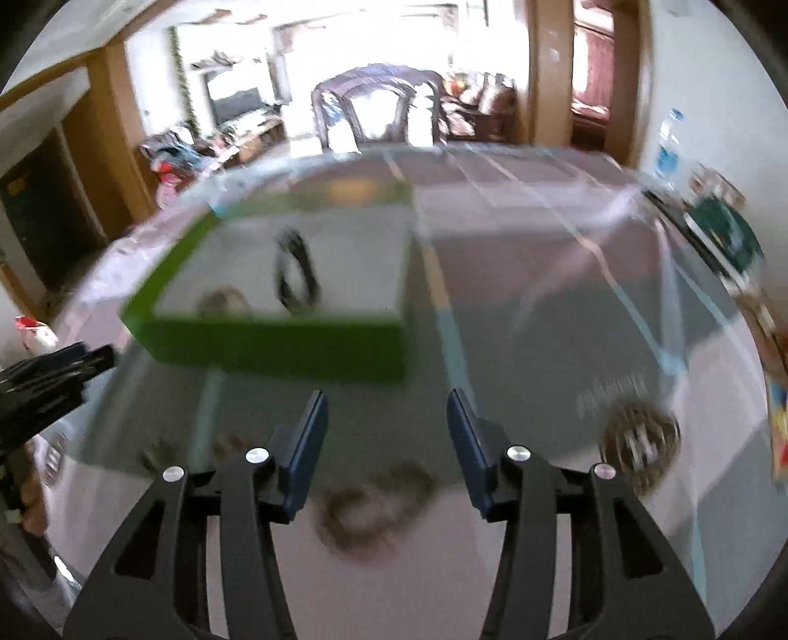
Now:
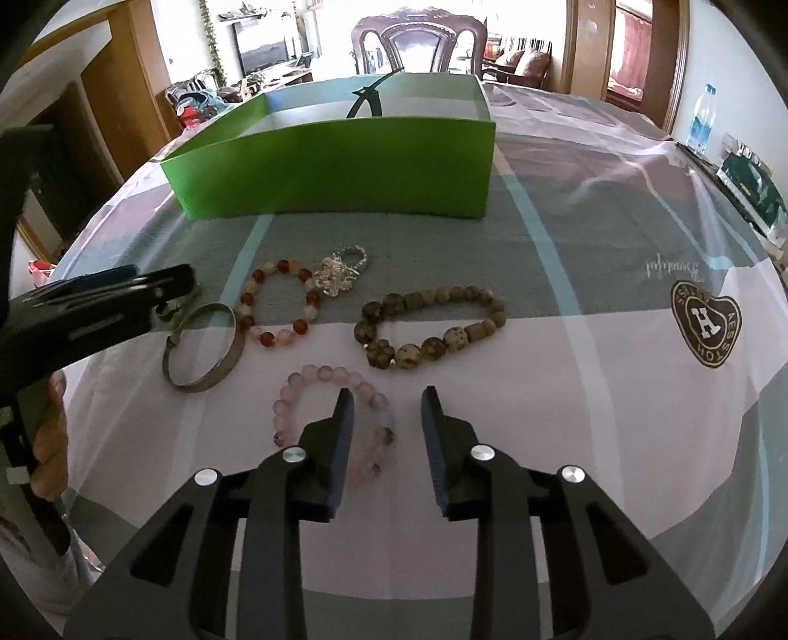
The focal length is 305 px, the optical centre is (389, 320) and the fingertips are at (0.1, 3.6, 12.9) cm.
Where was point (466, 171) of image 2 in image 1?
[380, 355]
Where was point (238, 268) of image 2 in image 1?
[196, 436]
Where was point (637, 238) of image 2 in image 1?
[575, 366]
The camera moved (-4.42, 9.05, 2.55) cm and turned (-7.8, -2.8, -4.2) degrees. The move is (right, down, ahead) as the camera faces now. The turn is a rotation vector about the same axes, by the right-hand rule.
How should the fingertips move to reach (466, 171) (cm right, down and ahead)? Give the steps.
Same point in image 1: (380, 355)
Lens distortion: too large to triangulate
Estimated depth ≈ 16.9 cm
Right of the camera ≈ 4.8 cm
Down from the camera ≈ -9.3 cm
From the fingertips = (right, down, depth) − fingertips = (4.8, -9.3, 16.9) − (0.1, 3.6, 12.9) = (4.7, -12.9, 4.0) cm
If I closed now, would that point be between the fingertips? no
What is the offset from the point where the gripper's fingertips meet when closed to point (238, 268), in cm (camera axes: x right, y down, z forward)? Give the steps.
Same point in image 1: (196, 436)
Lens distortion: too large to triangulate
Estimated depth ≈ 19.4 cm
Right of the camera ≈ -10.7 cm
Down from the camera ≈ -3.7 cm
From the fingertips = (right, down, depth) − fingertips = (-10.7, -3.7, 19.4) − (0.1, 3.6, 12.9) = (-10.8, -7.3, 6.5) cm
If I closed now, would that point be between the fingertips? no
